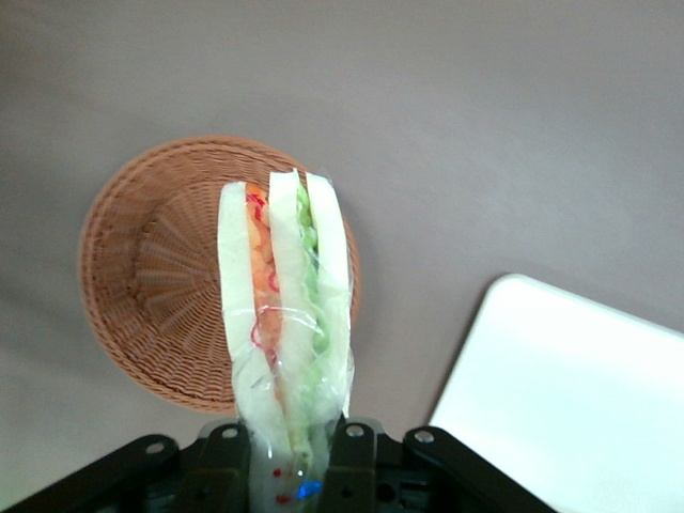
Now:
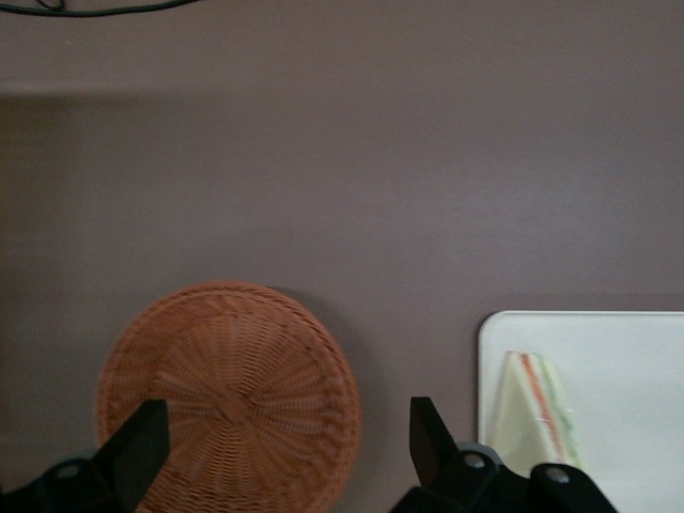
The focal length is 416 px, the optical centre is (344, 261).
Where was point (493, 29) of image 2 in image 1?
out of view
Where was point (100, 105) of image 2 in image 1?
out of view
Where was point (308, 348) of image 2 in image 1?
hidden
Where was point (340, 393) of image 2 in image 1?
hidden
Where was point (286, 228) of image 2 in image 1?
[341, 112]
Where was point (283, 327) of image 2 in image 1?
hidden
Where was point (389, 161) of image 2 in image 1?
[474, 82]
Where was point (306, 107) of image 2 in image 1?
out of view
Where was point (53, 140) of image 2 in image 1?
out of view
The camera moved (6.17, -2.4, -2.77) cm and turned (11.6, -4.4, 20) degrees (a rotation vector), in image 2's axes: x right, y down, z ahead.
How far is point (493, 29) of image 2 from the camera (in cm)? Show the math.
Same point in image 1: out of view, so can't triangulate
Estimated depth ≈ 49.5 cm
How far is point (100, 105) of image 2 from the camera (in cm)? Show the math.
Same point in image 1: out of view, so can't triangulate
Estimated depth ≈ 52.1 cm
